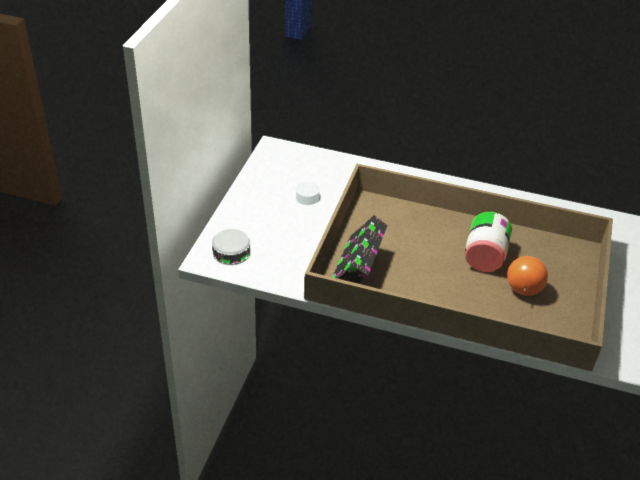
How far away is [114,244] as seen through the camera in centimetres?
326.8

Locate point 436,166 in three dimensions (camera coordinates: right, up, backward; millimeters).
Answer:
(504, 318, -3707)

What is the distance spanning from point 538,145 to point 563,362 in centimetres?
230.7

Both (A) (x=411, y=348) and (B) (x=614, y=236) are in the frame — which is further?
(A) (x=411, y=348)

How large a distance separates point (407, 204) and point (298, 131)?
74.14 inches

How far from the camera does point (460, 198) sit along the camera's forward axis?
2.01 m

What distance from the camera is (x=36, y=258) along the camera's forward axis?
10.485 ft

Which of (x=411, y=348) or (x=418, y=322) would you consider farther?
(x=411, y=348)

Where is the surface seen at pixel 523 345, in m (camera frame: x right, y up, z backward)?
(0.404, -0.210, -1.702)

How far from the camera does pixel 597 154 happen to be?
3.81 meters

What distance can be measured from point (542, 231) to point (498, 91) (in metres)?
2.32

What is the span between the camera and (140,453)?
2.59 metres

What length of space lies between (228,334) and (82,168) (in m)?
1.45

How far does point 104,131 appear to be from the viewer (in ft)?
12.51

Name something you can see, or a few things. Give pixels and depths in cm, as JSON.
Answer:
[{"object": "can", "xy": [231, 246], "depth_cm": 187.2}, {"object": "jar", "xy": [488, 241], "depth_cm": 183.3}]

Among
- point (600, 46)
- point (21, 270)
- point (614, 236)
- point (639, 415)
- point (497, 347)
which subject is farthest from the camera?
point (600, 46)

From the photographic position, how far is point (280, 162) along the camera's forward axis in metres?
2.16

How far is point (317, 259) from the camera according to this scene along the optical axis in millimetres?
1817
